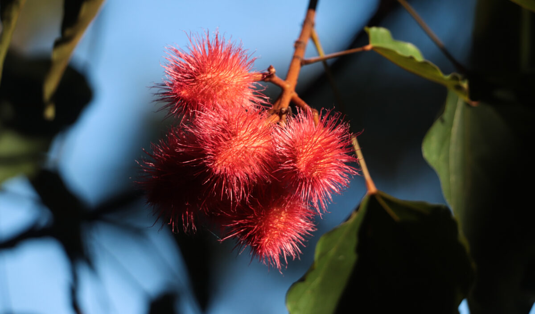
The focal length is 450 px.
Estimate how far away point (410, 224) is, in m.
0.229
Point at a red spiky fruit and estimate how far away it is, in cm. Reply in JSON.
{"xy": [208, 77], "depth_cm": 18.5}
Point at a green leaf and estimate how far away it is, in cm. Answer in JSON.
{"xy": [413, 59], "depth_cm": 21.0}
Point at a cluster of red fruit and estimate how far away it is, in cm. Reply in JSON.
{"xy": [240, 154], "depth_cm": 17.4}
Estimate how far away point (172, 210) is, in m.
0.190
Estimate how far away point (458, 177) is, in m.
0.279
